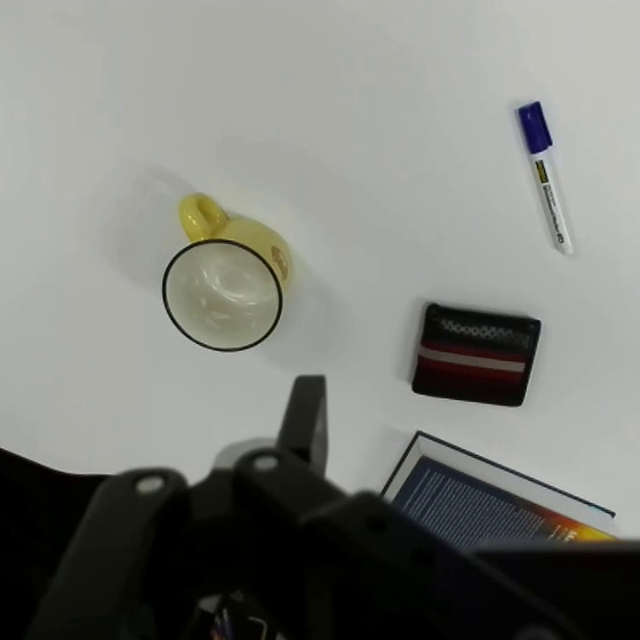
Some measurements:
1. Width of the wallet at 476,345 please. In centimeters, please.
10.7 cm
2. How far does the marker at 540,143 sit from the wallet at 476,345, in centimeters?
18.5 cm
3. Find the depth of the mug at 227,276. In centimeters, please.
59.4 cm
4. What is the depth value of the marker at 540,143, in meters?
0.531 m
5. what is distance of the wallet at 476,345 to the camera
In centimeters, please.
59.9 cm
